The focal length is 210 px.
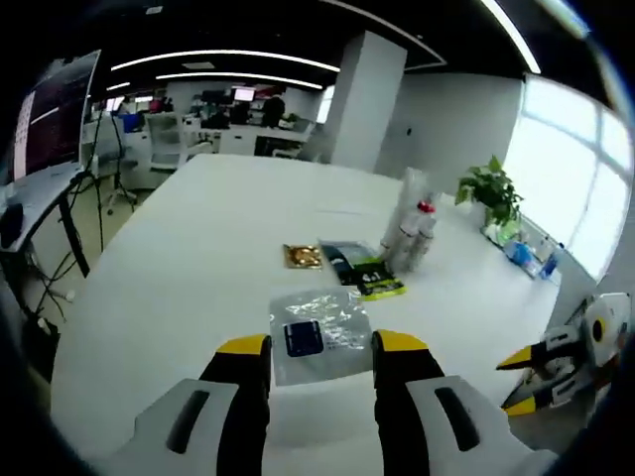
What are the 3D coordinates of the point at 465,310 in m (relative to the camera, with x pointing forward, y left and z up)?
(0.317, -0.277, -0.139)

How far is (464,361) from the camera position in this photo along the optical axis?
218 millimetres

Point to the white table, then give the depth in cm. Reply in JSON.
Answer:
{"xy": [198, 257], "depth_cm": 29.3}

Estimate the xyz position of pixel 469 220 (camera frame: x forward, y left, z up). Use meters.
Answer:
(0.921, -0.792, 0.094)

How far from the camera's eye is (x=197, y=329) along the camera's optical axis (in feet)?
0.64

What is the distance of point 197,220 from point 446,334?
19.67 inches

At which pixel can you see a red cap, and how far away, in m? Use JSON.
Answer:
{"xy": [426, 207], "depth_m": 0.358}

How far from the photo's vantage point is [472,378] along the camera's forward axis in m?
0.19

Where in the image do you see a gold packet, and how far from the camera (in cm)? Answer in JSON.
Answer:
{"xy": [303, 256], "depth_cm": 35.9}

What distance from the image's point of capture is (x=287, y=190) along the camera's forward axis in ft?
2.02

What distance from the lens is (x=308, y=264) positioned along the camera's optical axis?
1.128ft

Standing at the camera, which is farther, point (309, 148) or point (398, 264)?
point (309, 148)

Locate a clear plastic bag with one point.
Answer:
[319, 327]

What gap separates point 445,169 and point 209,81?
5937mm

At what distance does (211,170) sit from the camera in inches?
26.00

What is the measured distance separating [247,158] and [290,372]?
96.9 cm

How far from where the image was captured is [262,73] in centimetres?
434.5

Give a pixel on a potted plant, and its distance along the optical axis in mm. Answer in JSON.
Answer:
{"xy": [491, 194], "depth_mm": 752}

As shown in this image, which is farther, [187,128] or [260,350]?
[187,128]

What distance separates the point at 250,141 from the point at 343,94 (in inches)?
56.25

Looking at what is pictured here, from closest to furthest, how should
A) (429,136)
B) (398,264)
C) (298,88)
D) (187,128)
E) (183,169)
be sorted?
(398,264), (183,169), (187,128), (429,136), (298,88)

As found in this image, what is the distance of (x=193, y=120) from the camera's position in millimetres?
2479
